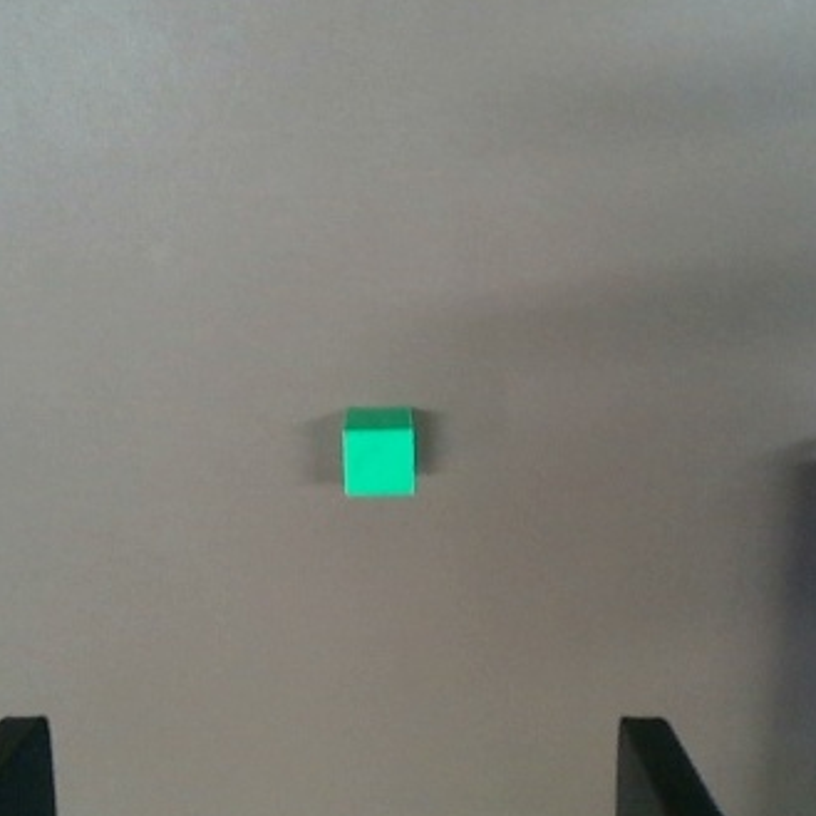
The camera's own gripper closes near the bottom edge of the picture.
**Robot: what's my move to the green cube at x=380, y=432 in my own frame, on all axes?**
right: 0.2cm, then up: 2.7cm, then forward: 31.7cm

